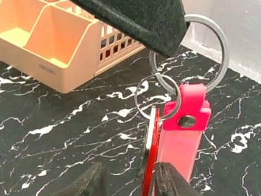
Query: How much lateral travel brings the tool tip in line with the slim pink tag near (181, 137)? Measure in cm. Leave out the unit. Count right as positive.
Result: 2.3
